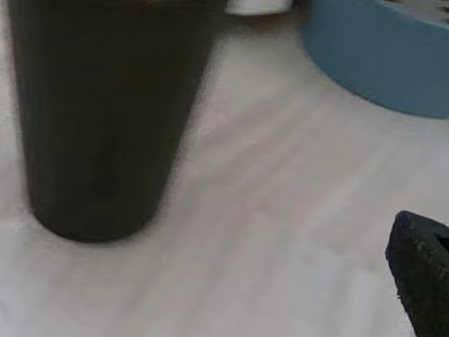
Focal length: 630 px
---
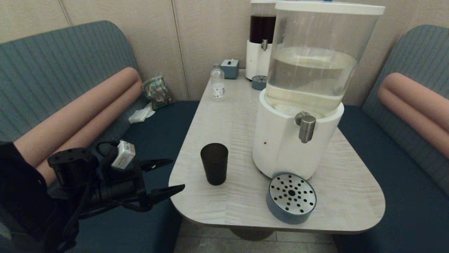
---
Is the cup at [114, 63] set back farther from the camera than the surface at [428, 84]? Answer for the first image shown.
no
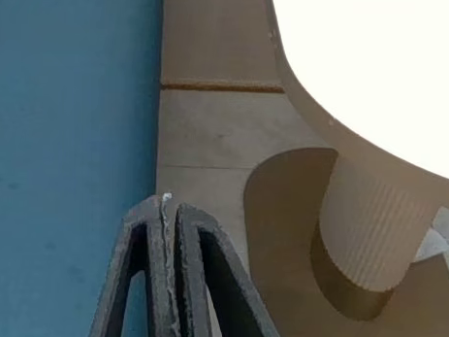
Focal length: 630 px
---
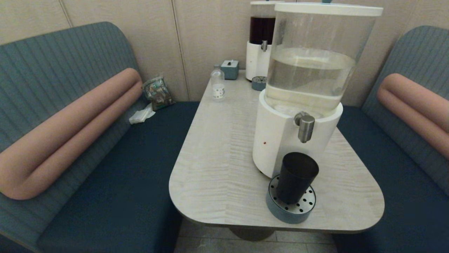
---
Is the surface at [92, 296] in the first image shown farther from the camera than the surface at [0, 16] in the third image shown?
no
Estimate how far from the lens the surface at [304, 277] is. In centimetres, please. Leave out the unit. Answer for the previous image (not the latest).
126.1
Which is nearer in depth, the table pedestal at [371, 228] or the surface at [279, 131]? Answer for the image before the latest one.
table pedestal at [371, 228]
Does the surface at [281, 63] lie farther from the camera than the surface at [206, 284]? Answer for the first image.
yes
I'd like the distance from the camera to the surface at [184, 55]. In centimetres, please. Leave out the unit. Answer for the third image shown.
176.6
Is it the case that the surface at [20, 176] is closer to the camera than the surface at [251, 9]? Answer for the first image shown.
yes
